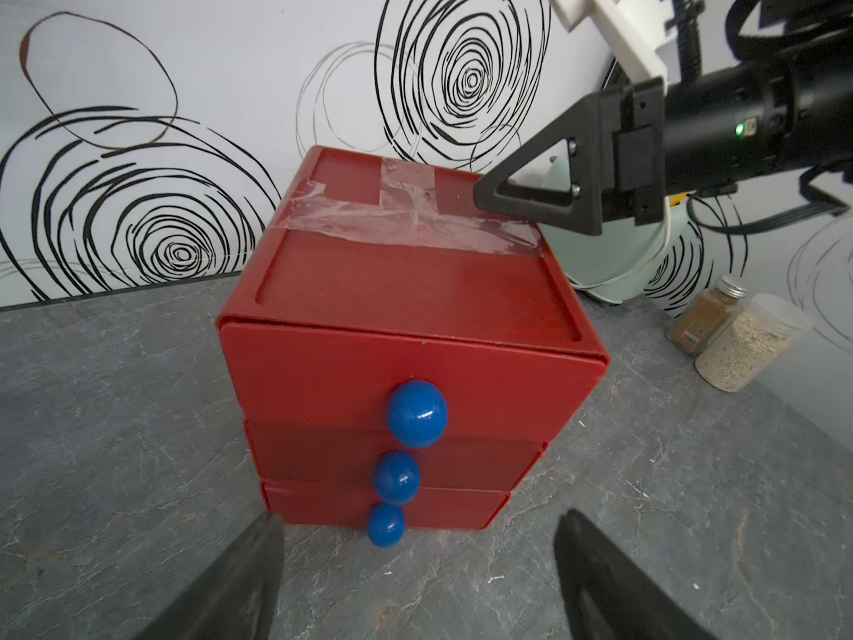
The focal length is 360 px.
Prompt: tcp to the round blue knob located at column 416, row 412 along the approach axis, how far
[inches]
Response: 2.8

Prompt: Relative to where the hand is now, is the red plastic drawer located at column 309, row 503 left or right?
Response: left

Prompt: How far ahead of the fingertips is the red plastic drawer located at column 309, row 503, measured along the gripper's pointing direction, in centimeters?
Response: 12.5

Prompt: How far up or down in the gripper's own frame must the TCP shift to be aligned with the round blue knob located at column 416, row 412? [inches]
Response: 0.9 down

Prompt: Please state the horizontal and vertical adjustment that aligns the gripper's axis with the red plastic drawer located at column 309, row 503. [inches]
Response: 3.3 to the left and 6.0 down

